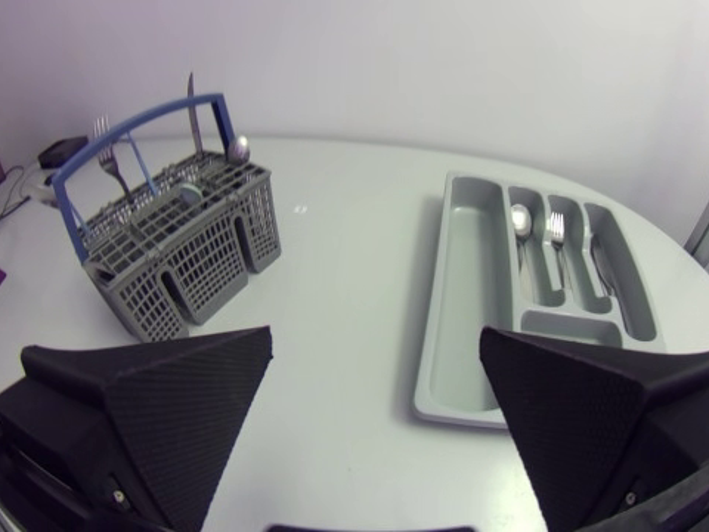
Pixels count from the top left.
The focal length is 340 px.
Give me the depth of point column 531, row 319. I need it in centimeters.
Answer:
approx. 30.7 centimeters
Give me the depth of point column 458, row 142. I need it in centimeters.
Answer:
approx. 65.3 centimeters
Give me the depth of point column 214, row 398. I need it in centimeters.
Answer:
approx. 6.4 centimeters
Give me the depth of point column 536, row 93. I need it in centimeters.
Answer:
approx. 53.3 centimeters
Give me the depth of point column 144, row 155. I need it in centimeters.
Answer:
approx. 71.2 centimeters
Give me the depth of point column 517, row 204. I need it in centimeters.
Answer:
approx. 46.3 centimeters
